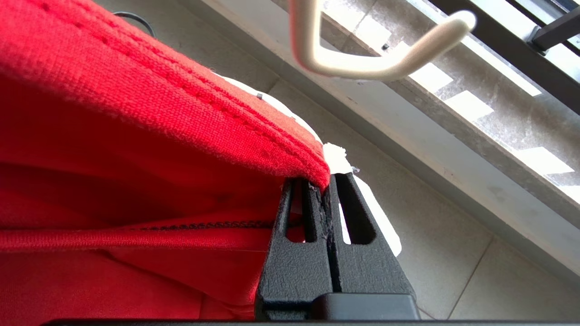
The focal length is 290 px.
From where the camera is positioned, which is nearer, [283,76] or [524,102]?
[524,102]

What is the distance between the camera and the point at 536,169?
1.262ft

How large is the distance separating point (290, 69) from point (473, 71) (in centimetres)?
32.7

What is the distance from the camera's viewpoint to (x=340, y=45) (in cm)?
40.5

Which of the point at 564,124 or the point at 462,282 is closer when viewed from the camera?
the point at 564,124

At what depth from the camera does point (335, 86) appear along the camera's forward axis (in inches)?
22.16

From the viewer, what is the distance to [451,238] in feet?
2.17

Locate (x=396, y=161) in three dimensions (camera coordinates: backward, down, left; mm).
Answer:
(-657, -5, -238)

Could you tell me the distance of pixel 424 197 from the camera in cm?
66.1

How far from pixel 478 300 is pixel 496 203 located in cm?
26.4

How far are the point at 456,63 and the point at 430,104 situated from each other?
64 mm

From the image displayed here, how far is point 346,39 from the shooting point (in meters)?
0.39

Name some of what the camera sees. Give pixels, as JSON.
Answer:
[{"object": "hanger", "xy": [362, 68]}]

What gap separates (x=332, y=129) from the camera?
2.140 feet

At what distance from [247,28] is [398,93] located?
321 mm

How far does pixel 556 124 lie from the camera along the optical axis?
15.57 inches

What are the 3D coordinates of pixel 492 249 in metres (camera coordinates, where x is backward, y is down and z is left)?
(-0.672, 0.200, -0.471)
